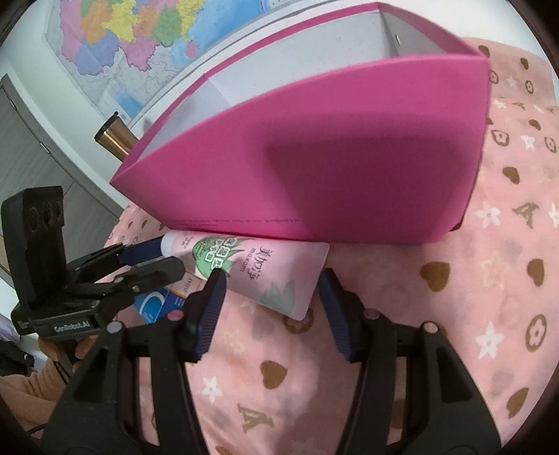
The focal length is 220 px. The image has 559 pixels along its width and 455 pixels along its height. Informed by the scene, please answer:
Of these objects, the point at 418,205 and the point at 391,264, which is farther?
the point at 391,264

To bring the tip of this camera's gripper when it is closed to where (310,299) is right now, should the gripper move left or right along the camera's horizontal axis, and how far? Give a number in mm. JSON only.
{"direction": "right", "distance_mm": 22}

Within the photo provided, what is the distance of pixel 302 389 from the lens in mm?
91

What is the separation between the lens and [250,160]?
0.299ft

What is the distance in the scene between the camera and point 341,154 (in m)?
0.072

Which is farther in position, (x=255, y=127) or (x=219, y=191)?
(x=219, y=191)

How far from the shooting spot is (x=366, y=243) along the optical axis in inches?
4.86

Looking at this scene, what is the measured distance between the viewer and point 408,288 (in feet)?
0.312

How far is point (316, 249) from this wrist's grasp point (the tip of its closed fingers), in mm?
32

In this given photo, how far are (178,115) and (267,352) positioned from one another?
0.977ft

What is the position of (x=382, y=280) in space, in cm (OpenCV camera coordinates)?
(6.3, 3.4, 10.6)

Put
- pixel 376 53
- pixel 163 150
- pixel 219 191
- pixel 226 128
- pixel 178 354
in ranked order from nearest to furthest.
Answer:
pixel 178 354
pixel 226 128
pixel 163 150
pixel 219 191
pixel 376 53

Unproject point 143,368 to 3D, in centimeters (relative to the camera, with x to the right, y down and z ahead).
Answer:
(-12.9, 15.0, 14.9)

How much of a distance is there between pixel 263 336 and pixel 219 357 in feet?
0.129

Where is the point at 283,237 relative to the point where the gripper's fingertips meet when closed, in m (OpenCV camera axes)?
(0.008, -0.023, 0.027)

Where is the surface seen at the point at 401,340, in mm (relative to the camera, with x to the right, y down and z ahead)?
(49, 46, 61)

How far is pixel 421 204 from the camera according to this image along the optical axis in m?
0.078

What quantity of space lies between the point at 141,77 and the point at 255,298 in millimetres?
534

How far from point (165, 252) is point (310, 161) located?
157mm

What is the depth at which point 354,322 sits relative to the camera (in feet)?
0.231

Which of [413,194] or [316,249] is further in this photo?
[316,249]

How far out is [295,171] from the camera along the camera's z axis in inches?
3.48

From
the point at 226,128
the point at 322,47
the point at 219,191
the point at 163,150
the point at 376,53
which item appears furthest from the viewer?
the point at 322,47

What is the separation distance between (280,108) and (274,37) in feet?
0.827

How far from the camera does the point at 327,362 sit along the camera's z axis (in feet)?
0.310

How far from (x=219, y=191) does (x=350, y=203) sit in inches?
2.88

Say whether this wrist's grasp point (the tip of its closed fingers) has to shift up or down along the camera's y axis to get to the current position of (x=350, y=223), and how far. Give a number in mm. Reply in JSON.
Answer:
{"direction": "up", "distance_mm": 34}
